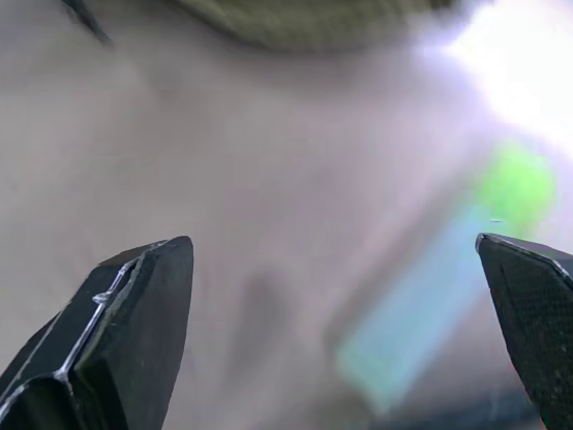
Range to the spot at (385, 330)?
~144 mm
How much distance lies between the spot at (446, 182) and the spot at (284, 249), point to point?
~76 mm
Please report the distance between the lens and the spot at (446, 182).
~174 mm
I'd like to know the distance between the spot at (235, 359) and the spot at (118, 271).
~77 mm
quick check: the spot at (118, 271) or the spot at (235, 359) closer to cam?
the spot at (118, 271)
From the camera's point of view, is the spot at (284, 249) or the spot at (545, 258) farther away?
the spot at (284, 249)
